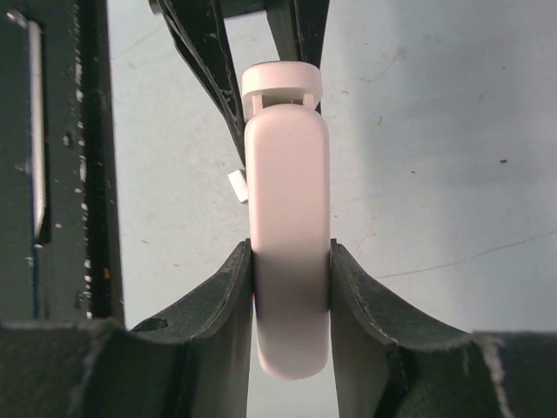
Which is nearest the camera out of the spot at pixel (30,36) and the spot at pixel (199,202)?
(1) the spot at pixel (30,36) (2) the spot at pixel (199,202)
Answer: 2
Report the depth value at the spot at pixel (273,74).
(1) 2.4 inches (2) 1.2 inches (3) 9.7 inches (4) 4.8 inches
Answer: 4
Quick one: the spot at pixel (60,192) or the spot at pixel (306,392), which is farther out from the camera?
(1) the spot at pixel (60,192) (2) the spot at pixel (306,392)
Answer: 1
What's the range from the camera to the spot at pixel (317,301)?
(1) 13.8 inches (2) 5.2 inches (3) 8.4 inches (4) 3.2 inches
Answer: 2
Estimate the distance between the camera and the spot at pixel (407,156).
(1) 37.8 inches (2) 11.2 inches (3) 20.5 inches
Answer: 2
